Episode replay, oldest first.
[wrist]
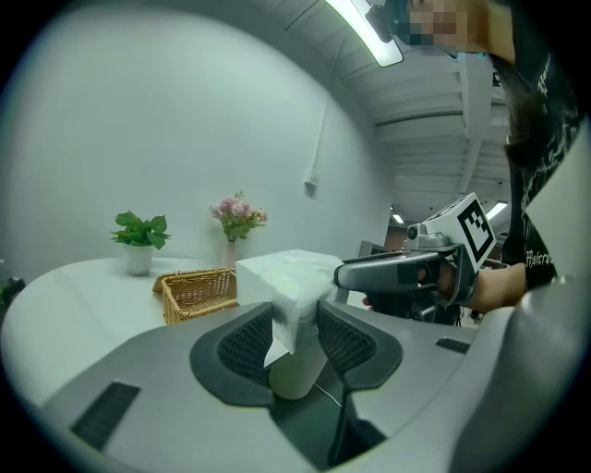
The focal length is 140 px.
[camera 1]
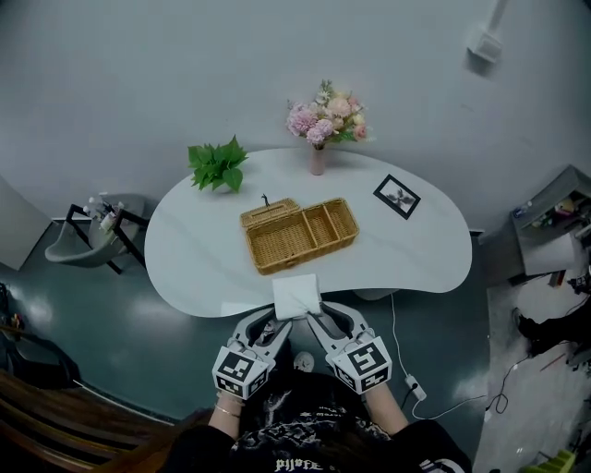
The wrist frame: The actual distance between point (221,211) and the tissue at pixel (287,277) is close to 18 inches.
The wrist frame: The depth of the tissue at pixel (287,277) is 5 inches.
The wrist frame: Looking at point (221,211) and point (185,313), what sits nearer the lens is point (185,313).
